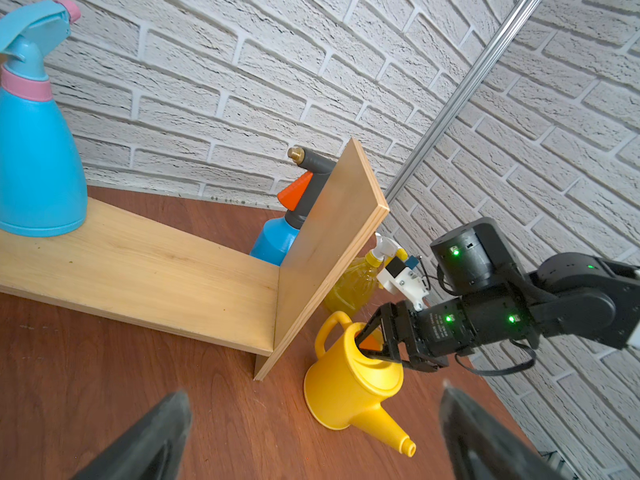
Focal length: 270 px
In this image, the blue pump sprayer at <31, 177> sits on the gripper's left.
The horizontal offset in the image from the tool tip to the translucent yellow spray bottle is 2.6 inches to the right.
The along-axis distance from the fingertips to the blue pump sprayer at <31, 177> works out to 7.6 inches.
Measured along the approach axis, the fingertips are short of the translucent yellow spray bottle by 14.1 inches.
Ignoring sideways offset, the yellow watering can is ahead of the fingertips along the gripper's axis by 6.5 inches.
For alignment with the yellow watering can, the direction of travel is right.
